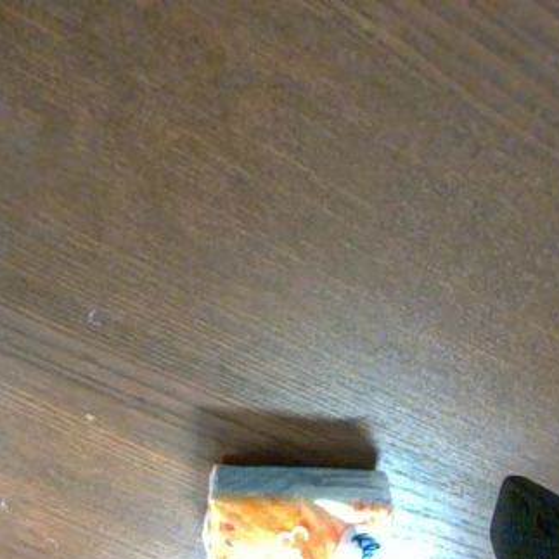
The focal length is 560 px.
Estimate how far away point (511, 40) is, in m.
0.184
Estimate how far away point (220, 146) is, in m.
0.198
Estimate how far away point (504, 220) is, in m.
0.205
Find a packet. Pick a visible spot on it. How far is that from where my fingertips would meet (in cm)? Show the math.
Where the fingertips would meet: at (215, 511), depth ~ 9.5 cm
Packet: at (298, 520), depth ~ 21.9 cm
Forward = object depth - fingertip depth = 21.9 - 9.5 = 12.4 cm
Right of the fingertips ~ 3.1 cm
Down from the fingertips ~ 4.7 cm
Straight-line distance = sqrt(forward**2 + right**2 + down**2) = sqrt(12.4**2 + 3.1**2 + 4.7**2) = 13.6 cm
